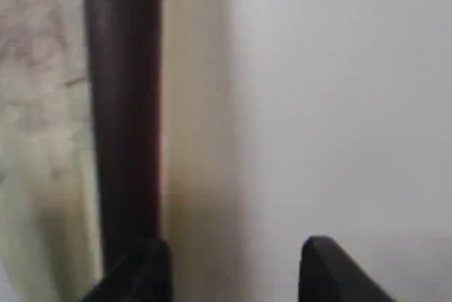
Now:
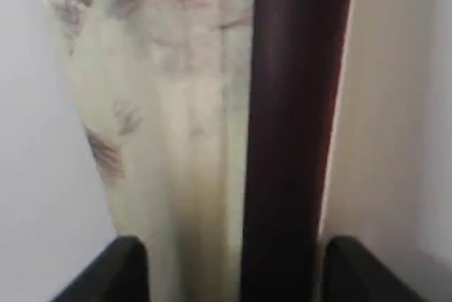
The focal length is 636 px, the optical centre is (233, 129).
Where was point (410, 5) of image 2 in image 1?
[202, 57]
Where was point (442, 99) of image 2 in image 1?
[233, 125]
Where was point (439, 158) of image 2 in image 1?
[237, 169]
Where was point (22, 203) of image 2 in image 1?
out of view
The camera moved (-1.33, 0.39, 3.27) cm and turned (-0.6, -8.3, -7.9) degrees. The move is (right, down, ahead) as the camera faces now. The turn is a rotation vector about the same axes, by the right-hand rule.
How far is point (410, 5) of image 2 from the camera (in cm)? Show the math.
In image 1: (202, 57)
Lens distortion: small
Without the rotation = (202, 57) rotated by (0.6, 8.3, 7.9) degrees = (305, 53)
Parallax in x = 305 - 410 = -105 px
Pixels from centre = 305 - 233 = 72 px
Depth = (focal length * move right - pixels from centre * move ahead) / parallax = (636 * (-1.33) - 72 * 3.27) / (-105) = (-845.88 - 235.44) / (-105) = -1081.32 / (-105) = 10.3 cm
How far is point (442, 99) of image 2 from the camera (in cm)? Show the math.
In image 1: (233, 125)
Lens distortion: small
Without the rotation = (233, 125) rotated by (0.6, 8.3, 7.9) degrees = (327, 125)
Parallax in x = 327 - 442 = -115 px
Pixels from centre = 327 - 233 = 94 px
Depth = (focal length * move right - pixels from centre * move ahead) / parallax = (636 * (-1.33) - 94 * 3.27) / (-115) = (-845.88 - 307.38) / (-115) = -1153.26 / (-115) = 10.0 cm
